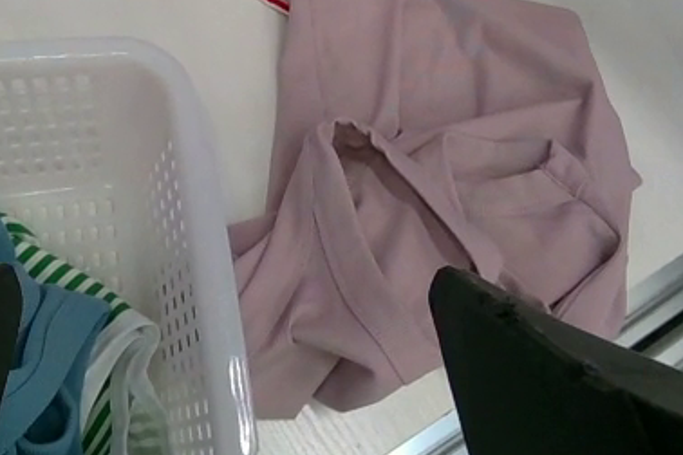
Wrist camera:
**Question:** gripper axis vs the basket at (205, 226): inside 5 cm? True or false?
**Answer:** false

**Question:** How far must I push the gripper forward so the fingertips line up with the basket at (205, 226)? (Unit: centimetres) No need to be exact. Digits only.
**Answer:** 11

